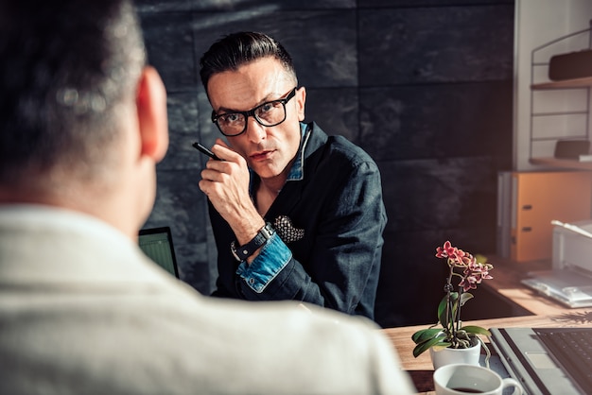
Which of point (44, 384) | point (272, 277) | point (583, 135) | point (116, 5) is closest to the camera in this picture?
point (44, 384)

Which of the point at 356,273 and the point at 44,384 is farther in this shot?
the point at 356,273

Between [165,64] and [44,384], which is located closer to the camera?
[44,384]

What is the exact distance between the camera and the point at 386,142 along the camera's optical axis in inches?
103

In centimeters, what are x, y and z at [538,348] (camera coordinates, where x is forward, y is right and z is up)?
(109, 52, -32)

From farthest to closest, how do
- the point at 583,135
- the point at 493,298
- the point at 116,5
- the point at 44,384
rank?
the point at 583,135
the point at 493,298
the point at 116,5
the point at 44,384

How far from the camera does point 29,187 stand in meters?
0.38

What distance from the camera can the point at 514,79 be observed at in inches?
104

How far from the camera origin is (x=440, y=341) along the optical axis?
41.2 inches

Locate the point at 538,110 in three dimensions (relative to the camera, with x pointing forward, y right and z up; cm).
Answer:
(266, 126, 46)

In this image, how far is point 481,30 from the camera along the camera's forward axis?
102 inches

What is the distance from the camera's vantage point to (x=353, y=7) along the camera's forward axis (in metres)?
2.48

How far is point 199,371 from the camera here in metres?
0.35

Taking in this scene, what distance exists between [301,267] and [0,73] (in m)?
1.00

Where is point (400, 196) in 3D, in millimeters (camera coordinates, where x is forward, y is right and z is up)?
(2664, 546, 7)

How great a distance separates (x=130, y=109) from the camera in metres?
0.45

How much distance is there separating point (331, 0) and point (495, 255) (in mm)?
1535

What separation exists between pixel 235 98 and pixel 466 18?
1.64 m

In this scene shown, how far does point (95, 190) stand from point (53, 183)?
33mm

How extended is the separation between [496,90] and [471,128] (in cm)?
23

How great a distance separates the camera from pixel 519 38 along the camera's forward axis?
2.59 m

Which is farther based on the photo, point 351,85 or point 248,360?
point 351,85

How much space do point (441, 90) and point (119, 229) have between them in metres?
2.42
